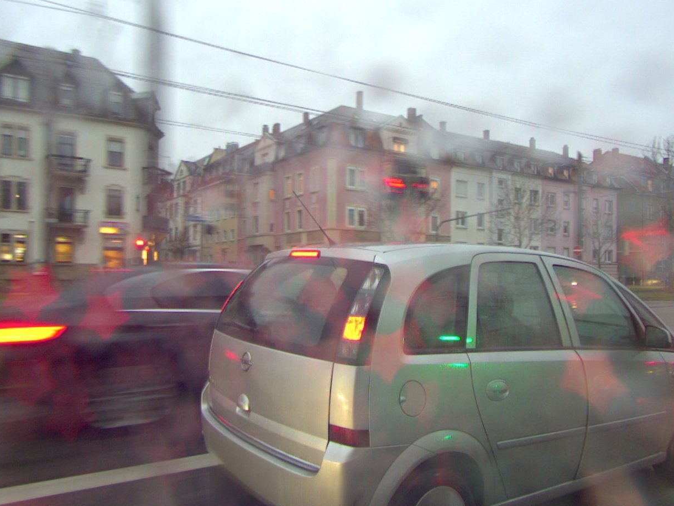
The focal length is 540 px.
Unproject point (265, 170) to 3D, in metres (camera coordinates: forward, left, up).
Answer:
(56.73, 7.54, 8.26)

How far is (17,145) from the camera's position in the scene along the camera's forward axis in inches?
1532

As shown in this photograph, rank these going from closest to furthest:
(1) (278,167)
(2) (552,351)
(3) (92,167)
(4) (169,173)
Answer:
(2) (552,351) → (4) (169,173) → (3) (92,167) → (1) (278,167)

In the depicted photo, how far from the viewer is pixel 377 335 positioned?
2.47 m

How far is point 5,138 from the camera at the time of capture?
126 feet

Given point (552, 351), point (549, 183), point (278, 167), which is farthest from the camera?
point (549, 183)

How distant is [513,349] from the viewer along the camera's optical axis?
2987 mm

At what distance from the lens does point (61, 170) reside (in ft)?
114

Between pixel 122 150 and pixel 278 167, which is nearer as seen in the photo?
pixel 122 150

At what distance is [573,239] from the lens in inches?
1368

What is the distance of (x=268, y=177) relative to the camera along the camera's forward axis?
57080 millimetres

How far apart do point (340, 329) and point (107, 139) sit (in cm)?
4016

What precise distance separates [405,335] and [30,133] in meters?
39.4

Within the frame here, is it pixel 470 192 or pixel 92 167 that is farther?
pixel 470 192

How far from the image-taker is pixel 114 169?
38.0m

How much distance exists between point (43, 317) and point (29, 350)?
0.28 metres

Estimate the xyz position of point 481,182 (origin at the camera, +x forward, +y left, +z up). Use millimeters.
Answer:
(60792, -15393, 7201)

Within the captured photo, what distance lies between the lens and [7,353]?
4.06 metres

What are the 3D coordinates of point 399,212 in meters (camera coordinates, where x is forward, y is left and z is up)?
(11.21, -1.23, 0.78)

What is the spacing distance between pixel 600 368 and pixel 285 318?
7.10 ft

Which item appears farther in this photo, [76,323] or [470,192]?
[470,192]

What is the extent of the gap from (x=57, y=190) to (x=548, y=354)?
38935 mm

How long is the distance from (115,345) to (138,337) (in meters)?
0.20
